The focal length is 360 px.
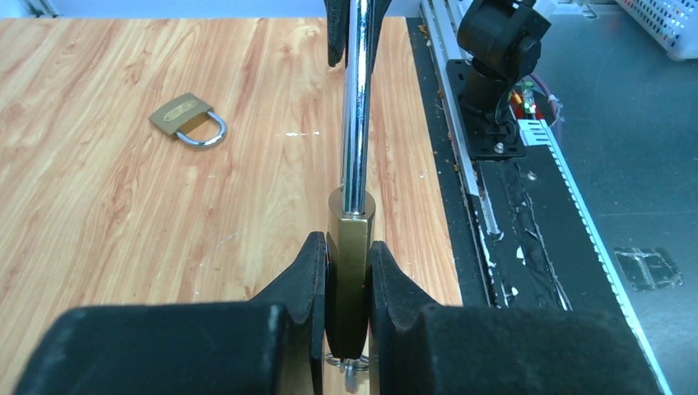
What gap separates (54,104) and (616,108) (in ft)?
2.574

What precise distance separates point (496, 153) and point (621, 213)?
0.151 meters

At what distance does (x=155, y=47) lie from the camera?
57.0 centimetres

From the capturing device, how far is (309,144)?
452 mm

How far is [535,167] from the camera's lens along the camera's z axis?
0.431 meters

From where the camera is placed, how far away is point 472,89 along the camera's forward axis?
45.7 cm

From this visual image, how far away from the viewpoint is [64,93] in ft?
1.651

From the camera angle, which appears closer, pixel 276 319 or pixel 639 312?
pixel 276 319

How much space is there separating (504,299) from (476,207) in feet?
0.344

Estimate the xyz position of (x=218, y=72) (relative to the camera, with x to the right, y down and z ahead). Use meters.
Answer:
(-0.206, -0.193, 0.533)

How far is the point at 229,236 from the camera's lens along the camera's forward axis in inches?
14.76

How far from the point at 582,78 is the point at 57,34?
84.8 centimetres

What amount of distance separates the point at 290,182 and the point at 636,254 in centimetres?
38.0

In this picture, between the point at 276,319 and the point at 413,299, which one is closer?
the point at 276,319

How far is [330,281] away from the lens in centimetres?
11.2

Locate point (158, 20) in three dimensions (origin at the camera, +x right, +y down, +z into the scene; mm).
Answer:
(-345, -316, 617)

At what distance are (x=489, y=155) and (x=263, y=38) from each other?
0.411 meters

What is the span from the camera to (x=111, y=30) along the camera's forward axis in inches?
23.55

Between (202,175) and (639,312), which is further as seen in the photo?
(202,175)

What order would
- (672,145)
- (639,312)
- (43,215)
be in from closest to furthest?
(639,312) < (43,215) < (672,145)

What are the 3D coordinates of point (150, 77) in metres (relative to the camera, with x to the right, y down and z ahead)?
(-0.306, -0.184, 0.526)

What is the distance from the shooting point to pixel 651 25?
0.581 m

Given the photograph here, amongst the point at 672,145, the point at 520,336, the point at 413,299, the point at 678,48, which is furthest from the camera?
the point at 678,48
